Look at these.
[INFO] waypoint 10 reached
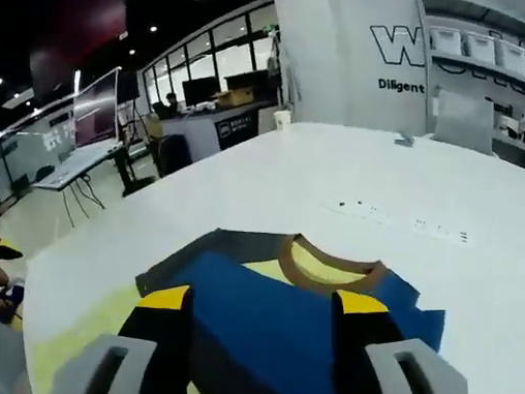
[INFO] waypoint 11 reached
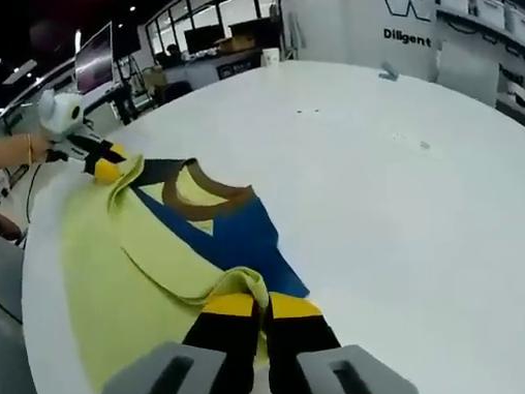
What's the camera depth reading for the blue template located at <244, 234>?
19 cm or so.
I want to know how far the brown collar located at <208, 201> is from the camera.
Looks like 23 cm.
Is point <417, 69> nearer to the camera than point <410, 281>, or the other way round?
point <410, 281>
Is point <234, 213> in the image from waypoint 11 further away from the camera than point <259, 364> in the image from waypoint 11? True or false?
true
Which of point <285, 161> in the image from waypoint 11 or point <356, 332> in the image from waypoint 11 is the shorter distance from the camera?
Point <356, 332> in the image from waypoint 11, it seems.
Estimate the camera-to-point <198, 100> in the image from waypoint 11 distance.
Roughly 56 cm from the viewpoint.
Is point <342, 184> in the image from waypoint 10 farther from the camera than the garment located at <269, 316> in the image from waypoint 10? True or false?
true
